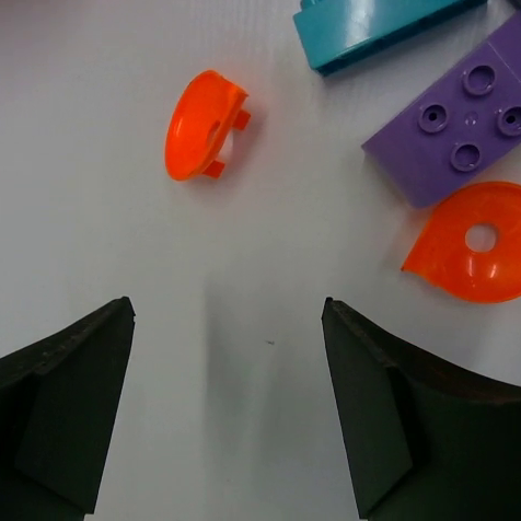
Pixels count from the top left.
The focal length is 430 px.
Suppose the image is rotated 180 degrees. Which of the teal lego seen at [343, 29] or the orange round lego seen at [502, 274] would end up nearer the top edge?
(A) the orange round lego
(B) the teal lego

A

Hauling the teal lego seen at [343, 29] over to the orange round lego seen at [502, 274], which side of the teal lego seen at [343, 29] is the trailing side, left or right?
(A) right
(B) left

B

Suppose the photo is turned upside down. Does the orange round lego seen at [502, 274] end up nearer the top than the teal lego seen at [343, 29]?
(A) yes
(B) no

A

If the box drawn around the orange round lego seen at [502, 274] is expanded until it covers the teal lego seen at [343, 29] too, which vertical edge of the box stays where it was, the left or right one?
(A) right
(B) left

A

